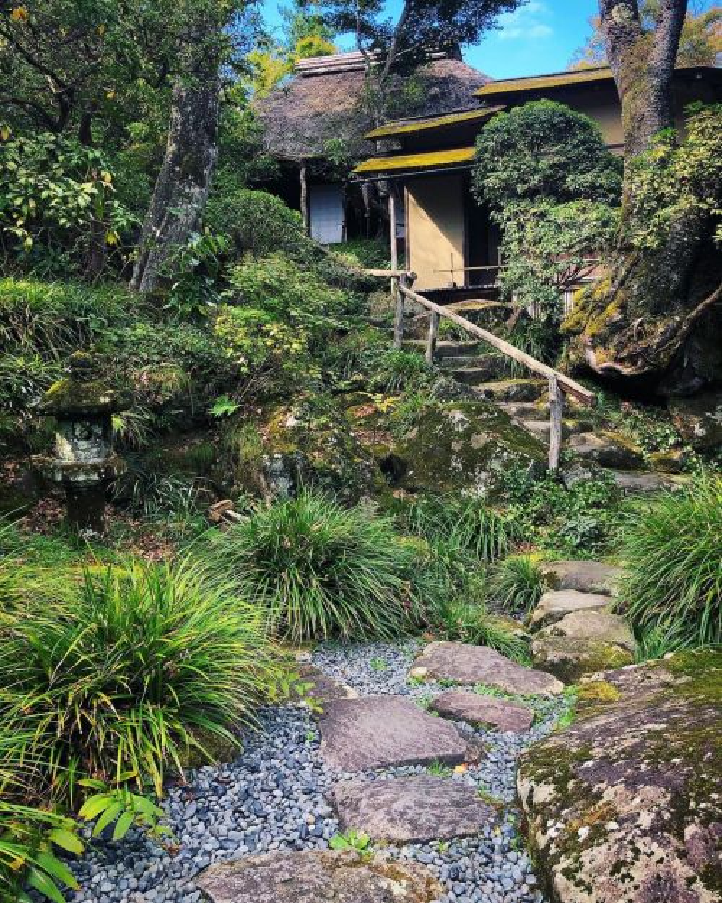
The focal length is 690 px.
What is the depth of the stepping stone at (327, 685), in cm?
339.1
